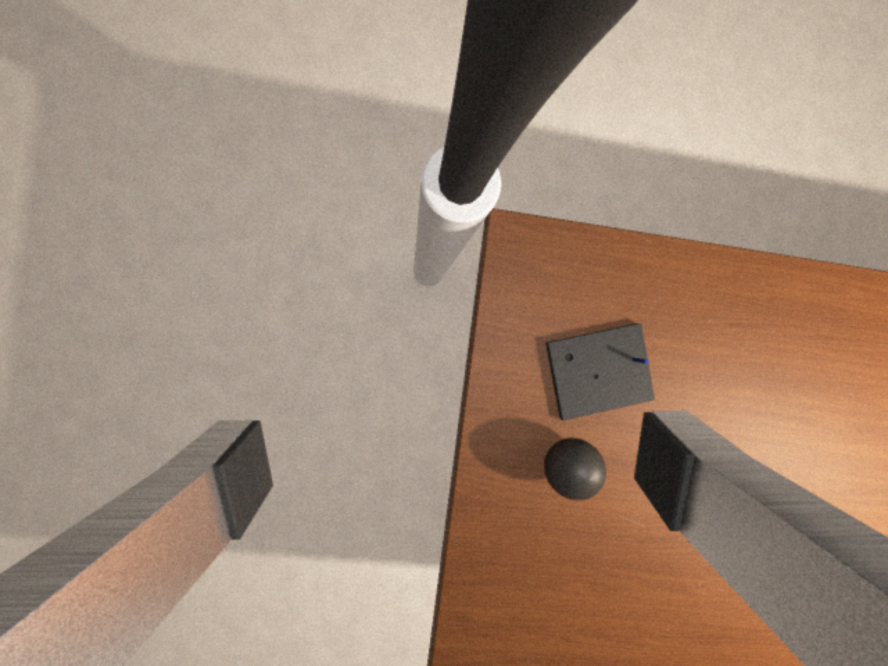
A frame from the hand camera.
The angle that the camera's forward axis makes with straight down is 5°.
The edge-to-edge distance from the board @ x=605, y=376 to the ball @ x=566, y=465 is 2.0 cm.
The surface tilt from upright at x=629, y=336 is 90°.
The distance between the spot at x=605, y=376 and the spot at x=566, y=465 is 12.0 cm.
